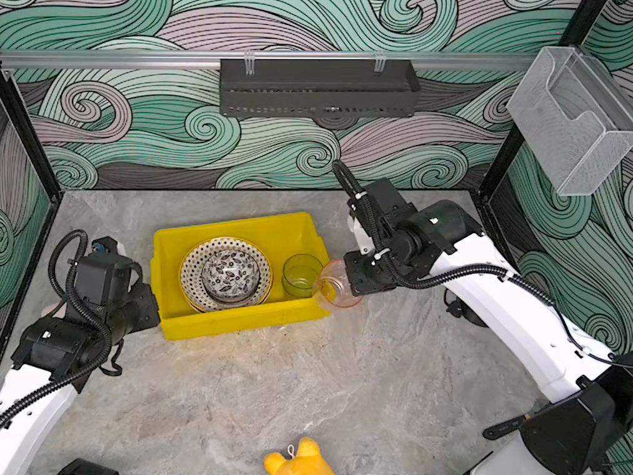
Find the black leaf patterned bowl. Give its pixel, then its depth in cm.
(229, 275), 96.1 cm
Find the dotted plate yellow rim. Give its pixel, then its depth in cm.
(220, 274), 95.9 cm
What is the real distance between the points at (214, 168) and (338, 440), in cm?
71.8
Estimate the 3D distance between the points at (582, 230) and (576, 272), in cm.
9.0
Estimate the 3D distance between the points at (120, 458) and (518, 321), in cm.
68.8
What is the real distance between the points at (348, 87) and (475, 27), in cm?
27.7
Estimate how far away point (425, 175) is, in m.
1.243
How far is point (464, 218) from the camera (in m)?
0.534
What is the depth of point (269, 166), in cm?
121.3
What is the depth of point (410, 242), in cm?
52.7
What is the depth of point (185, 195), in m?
1.238
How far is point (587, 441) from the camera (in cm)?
41.8
